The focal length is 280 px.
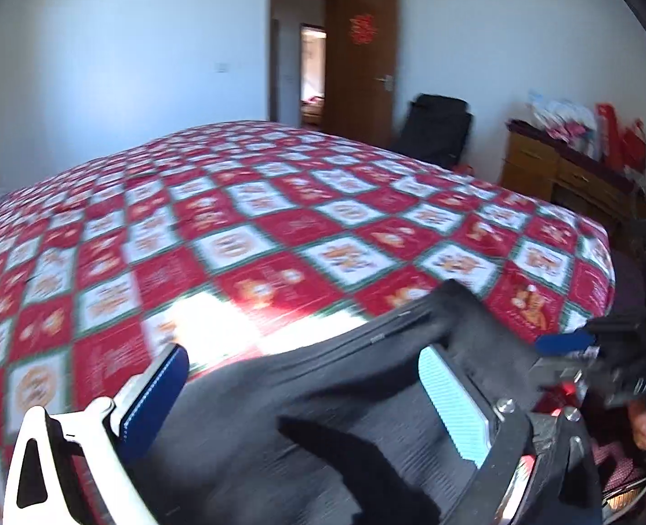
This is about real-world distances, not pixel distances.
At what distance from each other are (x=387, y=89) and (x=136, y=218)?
8.107 ft

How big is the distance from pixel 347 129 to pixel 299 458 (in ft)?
9.883

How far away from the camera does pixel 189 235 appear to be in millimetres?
355

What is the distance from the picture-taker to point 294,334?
226mm

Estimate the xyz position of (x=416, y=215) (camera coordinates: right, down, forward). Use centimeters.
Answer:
(15.2, -7.5, 43.2)

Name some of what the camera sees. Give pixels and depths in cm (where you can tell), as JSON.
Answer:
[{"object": "wooden desk", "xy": [551, 170]}, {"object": "pants", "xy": [311, 433]}, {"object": "brown door", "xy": [363, 61], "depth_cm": 214.8}, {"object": "black chair", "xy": [436, 127], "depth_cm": 191.7}]

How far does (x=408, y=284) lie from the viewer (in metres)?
0.287

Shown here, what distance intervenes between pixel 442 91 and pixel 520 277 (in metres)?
2.276

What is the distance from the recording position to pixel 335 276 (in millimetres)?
290

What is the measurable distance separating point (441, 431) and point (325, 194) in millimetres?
432

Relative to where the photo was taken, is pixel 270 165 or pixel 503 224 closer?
pixel 503 224

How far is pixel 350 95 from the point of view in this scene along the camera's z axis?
2468 millimetres

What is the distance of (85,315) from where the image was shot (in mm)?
214

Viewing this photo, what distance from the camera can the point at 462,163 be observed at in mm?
1989

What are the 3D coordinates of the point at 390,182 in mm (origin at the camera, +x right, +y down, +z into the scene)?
(147, -170, 568)

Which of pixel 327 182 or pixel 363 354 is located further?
pixel 327 182

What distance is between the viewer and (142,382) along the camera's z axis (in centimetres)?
7.3

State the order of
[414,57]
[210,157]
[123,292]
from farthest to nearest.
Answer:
[414,57] → [210,157] → [123,292]
